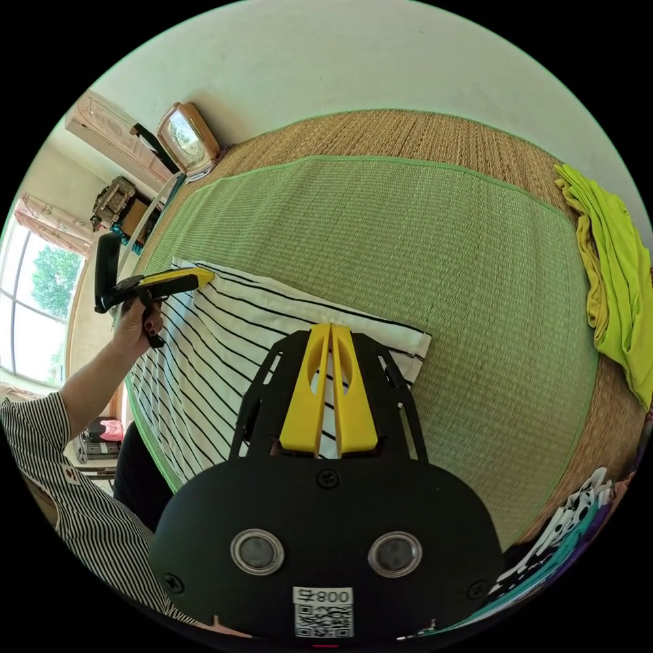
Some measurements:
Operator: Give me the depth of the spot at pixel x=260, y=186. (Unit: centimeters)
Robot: 31.2
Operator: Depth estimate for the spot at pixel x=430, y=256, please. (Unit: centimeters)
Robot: 17.4
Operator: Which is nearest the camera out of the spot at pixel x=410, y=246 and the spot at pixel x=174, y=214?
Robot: spot at pixel x=410, y=246
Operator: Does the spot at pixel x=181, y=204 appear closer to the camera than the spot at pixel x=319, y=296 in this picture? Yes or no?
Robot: No
